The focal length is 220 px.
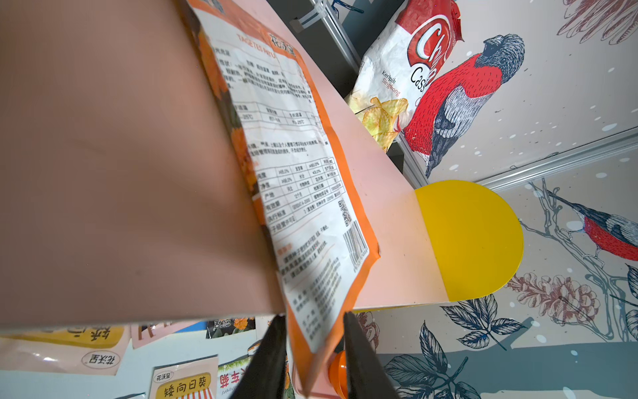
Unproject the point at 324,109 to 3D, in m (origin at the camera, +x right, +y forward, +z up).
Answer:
(0.007, 0.175, 0.062)

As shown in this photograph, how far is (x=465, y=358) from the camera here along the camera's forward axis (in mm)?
644

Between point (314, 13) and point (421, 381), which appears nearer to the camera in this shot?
point (314, 13)

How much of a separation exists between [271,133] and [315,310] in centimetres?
7.6

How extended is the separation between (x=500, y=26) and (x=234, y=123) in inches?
19.20

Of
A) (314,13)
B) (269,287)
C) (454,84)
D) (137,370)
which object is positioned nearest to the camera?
(269,287)

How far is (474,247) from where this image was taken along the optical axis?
37.8 cm

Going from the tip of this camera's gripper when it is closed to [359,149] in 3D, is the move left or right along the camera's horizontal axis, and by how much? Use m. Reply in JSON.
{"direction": "right", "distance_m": 0.045}

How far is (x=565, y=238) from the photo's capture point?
1.961 ft

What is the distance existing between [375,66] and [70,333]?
42.2 centimetres

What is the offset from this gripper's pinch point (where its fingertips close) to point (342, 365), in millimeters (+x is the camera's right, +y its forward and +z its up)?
(79, 553, -412)

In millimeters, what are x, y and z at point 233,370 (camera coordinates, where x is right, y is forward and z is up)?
(-164, 452, -333)

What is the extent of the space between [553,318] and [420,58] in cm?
71.2

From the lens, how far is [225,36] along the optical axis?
3.98 inches

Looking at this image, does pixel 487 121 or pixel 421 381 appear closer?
pixel 487 121

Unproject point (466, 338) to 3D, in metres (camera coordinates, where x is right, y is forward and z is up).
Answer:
(0.445, 0.656, -0.393)

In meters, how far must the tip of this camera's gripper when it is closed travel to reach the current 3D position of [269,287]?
0.03

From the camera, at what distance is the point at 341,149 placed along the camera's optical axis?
0.18 metres

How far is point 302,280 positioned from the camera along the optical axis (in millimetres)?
94

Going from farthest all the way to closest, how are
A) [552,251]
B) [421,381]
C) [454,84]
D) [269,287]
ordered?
[421,381] → [552,251] → [454,84] → [269,287]

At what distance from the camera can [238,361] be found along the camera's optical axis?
0.47 meters

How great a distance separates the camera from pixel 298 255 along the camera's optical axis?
3.79 inches

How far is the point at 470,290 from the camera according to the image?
365 mm

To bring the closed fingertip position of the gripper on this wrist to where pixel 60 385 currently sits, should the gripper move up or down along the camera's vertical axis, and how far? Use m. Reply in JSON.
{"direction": "down", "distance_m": 0.173}

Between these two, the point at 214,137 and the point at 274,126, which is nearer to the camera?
the point at 214,137

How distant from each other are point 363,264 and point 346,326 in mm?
65

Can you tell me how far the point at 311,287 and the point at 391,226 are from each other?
16.6 centimetres
